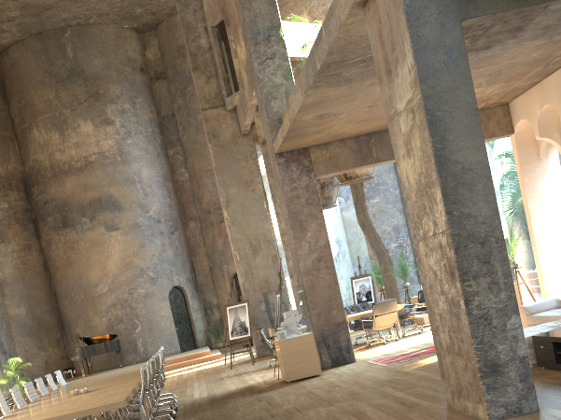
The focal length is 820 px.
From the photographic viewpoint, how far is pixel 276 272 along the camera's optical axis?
841 inches

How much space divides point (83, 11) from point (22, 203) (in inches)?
259

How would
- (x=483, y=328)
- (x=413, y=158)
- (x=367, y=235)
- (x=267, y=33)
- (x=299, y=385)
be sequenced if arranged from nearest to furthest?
1. (x=483, y=328)
2. (x=413, y=158)
3. (x=299, y=385)
4. (x=267, y=33)
5. (x=367, y=235)

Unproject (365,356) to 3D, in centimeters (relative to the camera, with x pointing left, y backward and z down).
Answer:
(-159, -1510, 270)

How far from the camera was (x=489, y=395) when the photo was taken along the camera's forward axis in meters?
6.72

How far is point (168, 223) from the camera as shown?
28.6 metres

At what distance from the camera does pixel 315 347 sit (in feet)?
43.8

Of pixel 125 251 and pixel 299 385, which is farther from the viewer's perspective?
pixel 125 251

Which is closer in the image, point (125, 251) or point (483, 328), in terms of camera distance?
point (483, 328)

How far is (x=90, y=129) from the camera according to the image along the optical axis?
27.8 m

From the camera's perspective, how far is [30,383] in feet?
38.8

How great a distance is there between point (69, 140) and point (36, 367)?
7613 mm

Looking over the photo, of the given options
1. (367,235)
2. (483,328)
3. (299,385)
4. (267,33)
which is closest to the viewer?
(483,328)

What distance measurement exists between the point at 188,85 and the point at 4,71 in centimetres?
625

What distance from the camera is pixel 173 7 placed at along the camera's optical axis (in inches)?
1137

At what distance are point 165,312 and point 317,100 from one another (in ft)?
57.2

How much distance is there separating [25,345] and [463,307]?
75.0ft

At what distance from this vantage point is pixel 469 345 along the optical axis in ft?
22.4

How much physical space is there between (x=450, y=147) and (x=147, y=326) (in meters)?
21.5

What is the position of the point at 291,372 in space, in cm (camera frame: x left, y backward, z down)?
(-19, -1327, 265)

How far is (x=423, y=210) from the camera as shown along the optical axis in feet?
24.4

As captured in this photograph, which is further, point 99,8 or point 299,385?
point 99,8

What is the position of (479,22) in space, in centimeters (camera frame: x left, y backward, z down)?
(-165, -728, -152)
